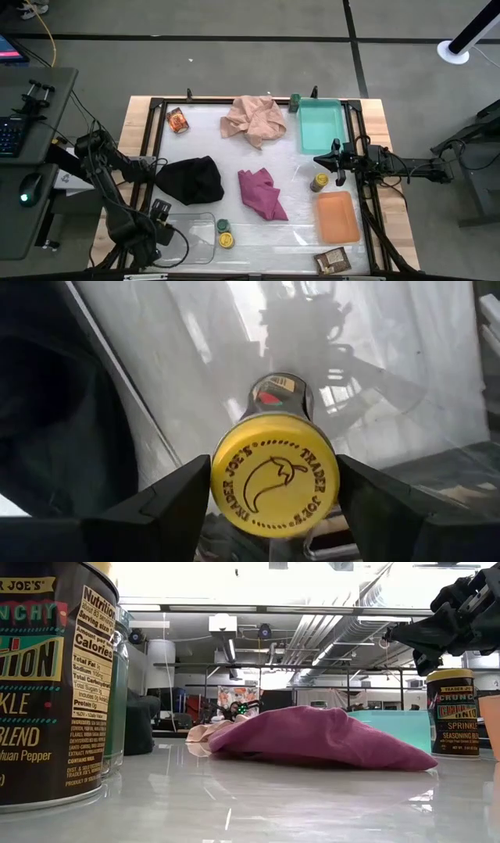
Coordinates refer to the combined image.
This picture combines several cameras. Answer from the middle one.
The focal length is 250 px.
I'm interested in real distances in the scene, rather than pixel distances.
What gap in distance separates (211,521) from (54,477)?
0.14 m

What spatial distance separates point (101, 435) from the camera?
0.19 m

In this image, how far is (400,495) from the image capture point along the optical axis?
0.07 metres

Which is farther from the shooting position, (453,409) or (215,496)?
(453,409)

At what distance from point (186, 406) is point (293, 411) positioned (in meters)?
0.13

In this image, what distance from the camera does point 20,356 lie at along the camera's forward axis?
153 millimetres

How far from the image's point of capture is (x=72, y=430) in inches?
7.33

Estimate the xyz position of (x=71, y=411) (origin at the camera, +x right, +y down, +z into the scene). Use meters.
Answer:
(-0.129, -0.008, 0.179)

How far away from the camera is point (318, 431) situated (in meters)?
0.09

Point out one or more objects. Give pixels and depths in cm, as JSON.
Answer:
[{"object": "yellow-lidded jar", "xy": [275, 483], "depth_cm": 9.0}]

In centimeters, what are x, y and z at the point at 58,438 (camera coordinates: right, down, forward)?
(-14.8, 1.1, 19.2)

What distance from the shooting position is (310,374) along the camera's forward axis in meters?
0.19

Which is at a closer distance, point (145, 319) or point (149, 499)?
point (149, 499)

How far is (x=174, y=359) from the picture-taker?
19.7 cm

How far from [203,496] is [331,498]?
1.79 inches

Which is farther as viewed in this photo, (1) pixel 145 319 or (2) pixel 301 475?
(1) pixel 145 319

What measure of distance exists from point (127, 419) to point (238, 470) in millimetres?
167

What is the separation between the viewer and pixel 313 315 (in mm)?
178
